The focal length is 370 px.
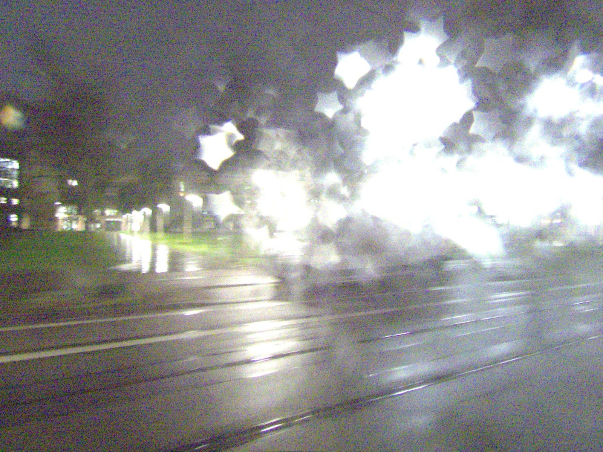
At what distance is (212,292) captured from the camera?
890 centimetres

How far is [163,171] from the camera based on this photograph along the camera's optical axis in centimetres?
3174

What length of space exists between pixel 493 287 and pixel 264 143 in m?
11.3

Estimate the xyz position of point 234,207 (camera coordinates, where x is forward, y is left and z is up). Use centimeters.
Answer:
(6818, 1234, 328)

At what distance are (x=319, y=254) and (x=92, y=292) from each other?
5321mm

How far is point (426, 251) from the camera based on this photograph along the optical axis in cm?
1179

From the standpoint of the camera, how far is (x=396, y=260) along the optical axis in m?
11.2

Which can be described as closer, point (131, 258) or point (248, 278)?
point (248, 278)

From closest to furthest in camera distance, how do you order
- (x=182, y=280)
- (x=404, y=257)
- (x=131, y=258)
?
(x=182, y=280), (x=404, y=257), (x=131, y=258)

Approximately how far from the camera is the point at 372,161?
47.7 m

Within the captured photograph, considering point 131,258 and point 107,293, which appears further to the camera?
point 131,258

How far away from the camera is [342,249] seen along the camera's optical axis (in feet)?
33.3

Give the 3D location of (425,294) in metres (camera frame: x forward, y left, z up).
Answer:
(8.76, -2.89, -1.54)

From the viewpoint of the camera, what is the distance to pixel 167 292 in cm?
836

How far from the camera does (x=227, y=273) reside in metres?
11.6

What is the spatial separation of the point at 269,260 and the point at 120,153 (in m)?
4.50

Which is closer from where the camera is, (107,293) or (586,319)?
(586,319)

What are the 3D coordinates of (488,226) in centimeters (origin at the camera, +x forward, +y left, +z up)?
(2844, -1415, -8)

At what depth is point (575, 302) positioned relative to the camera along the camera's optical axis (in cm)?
779

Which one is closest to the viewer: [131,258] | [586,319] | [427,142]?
[586,319]

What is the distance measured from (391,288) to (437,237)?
311 centimetres

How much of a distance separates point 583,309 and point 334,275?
5368 millimetres

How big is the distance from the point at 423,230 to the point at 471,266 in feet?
15.3
